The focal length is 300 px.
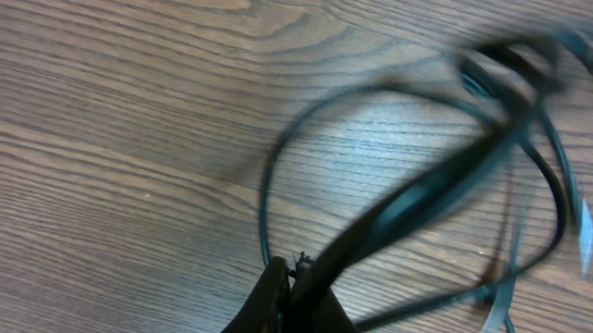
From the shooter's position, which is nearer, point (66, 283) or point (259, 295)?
point (259, 295)

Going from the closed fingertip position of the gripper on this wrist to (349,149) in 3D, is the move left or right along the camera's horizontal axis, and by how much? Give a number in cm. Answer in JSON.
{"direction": "right", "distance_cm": 3.6}

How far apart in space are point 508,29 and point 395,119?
0.317ft

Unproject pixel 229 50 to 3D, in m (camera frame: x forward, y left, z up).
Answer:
(0.198, 0.045, 0.077)

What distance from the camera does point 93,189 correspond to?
0.203 metres

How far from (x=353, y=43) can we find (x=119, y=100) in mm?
160

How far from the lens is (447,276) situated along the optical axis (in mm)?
209

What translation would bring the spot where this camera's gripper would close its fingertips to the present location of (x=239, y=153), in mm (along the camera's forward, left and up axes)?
(107, 38, 43)

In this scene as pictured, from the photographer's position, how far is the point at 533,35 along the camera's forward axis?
200mm

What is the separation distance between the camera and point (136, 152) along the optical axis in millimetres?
202

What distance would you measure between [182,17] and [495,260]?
0.887 feet

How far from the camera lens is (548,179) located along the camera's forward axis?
20.6 cm

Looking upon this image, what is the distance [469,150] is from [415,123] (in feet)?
0.137

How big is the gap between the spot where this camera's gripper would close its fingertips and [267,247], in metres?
0.115

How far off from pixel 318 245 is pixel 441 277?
0.090m

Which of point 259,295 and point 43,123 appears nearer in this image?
point 259,295

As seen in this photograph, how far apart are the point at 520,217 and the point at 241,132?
20.1 centimetres

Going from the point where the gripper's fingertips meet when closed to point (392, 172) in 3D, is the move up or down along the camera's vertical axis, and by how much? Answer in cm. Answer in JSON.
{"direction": "up", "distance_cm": 3.0}

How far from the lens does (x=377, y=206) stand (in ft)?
0.676

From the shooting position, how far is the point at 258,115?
7.91 inches

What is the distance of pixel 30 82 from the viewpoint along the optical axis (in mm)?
198

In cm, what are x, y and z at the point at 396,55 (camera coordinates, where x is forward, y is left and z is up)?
(20.0, -6.6, 7.4)

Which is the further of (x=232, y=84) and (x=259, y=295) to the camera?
(x=232, y=84)

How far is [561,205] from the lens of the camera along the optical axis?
0.207 m

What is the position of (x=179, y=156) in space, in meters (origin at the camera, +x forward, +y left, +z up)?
(0.202, 0.079, 0.007)
